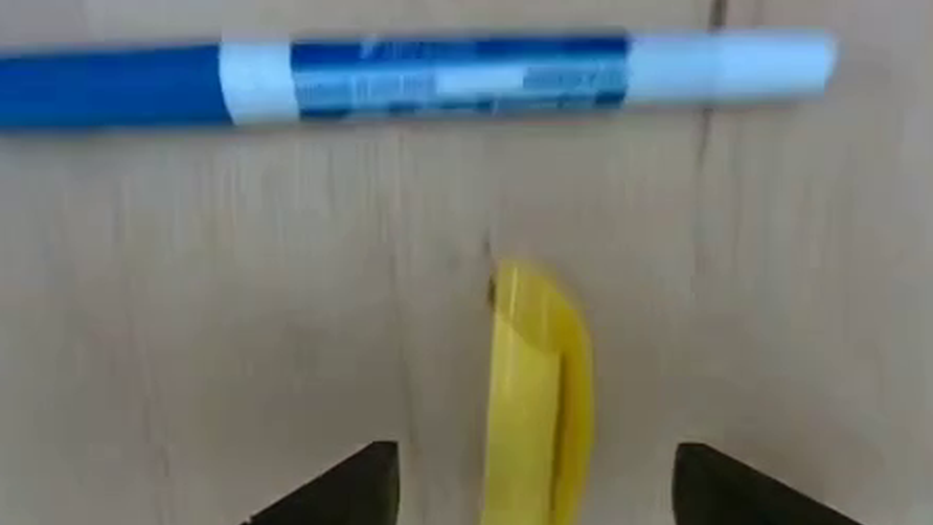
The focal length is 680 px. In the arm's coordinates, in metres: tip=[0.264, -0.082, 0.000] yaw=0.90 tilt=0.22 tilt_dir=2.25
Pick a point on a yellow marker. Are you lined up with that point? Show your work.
Yellow marker: pixel (532, 427)
Spot straight below the gripper: (525, 476)
Error right in the picture ~ 0.001 m
Error up in the picture ~ 0.008 m
Picture right, in the arm's axes = (cos(yaw), sin(yaw)) = (cos(0.90), sin(0.90)) = (0.622, 0.783)
Picture up, in the arm's axes = (-sin(yaw), cos(yaw)) = (-0.783, 0.622)
Move = error right * picture right + error up * picture up = 0.001 * (0.622, 0.783) + 0.008 * (-0.783, 0.622) = (-0.006, 0.006) m
New position = tip + move = (0.264, -0.082) + (-0.006, 0.006) = (0.258, -0.076) m
Length of the move = sqrt((-0.006)**2 + 0.006**2) = 0.008 m
Lined up (within 0.02 m)? 0.008 < 0.02, so yes
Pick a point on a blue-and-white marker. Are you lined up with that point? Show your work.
Blue-and-white marker: pixel (362, 80)
Spot straight below the gripper: (525, 476)
Error right in the picture ~ -0.024 m
Error up in the picture ~ 0.059 m
Picture right, in the arm's axes = (cos(yaw), sin(yaw)) = (cos(0.90), sin(0.90)) = (0.622, 0.783)
Picture up, in the arm's axes = (-sin(yaw), cos(yaw)) = (-0.783, 0.622)
Move = error right * picture right + error up * picture up = -0.024 * (0.622, 0.783) + 0.059 * (-0.783, 0.622) = (-0.061, 0.018) m
New position = tip + move = (0.264, -0.082) + (-0.061, 0.018) = (0.203, -0.064) m
Length of the move = sqrt((-0.061)**2 + 0.018**2) = 0.064 m
Lined up (within 0.02 m)? 0.064 >= 0.02, so no
